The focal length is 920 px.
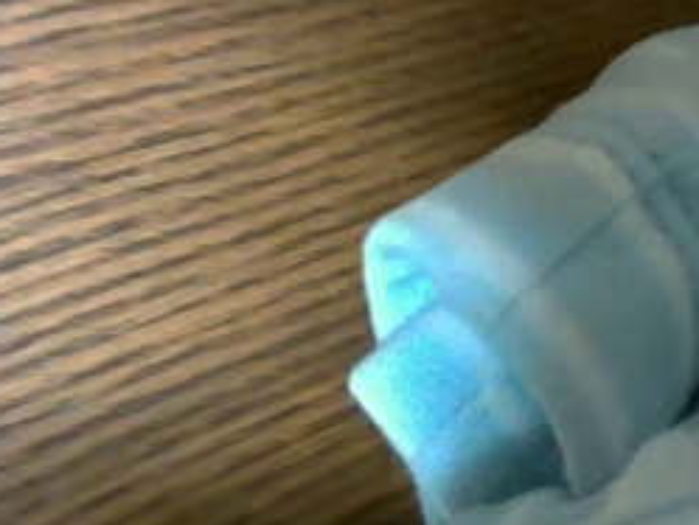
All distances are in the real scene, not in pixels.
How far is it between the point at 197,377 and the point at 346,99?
0.099 feet

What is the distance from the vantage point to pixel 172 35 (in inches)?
3.39

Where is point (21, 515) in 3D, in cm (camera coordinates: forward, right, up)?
(9.0, -2.8, -2.3)

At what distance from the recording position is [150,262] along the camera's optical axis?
0.293 feet

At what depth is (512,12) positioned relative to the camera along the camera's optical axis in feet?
0.311

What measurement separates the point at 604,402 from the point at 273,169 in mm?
38

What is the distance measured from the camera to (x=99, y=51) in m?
0.085

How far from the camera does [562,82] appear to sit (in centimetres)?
9.8

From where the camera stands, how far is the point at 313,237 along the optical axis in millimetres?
93

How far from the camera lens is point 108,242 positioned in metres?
0.088

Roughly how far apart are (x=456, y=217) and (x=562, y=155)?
0.013m

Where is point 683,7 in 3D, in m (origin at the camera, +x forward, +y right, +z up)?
(0.101, 0.038, 0.030)

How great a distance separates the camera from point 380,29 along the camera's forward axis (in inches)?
3.59

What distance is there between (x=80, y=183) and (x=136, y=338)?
0.015 metres

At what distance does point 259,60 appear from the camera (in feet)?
0.291

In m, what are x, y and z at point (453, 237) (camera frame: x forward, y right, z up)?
(0.083, 0.010, 0.002)

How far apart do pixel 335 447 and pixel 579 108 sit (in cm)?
4.4
